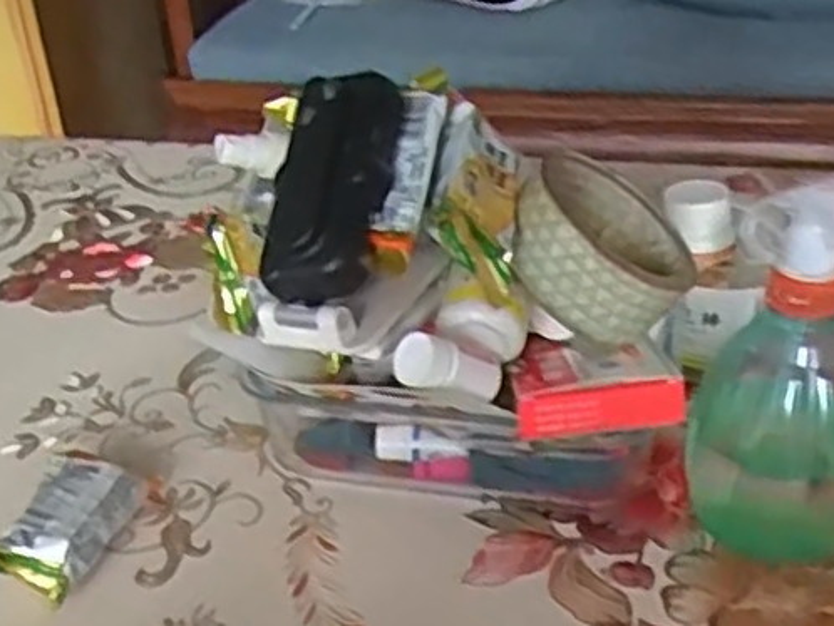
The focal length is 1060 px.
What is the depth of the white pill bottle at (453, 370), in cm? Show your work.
Opposite edges: (393, 355), (502, 375)
Physical size ≈ 4.9 cm
Apparent size = sqrt((502 - 393)^2 + (375 - 355)^2) = 111 px
Depth = focal length * physical size / apparent size = 1060 * 4.9 / 111 = 46.8 cm
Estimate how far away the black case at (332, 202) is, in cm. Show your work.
Opposite edges: (368, 71), (305, 306)
Physical size ≈ 10.8 cm
Apparent size = sqrt((368 - 305)^2 + (306 - 71)^2) = 243 px
Depth = focal length * physical size / apparent size = 1060 * 10.8 / 243 = 47.1 cm
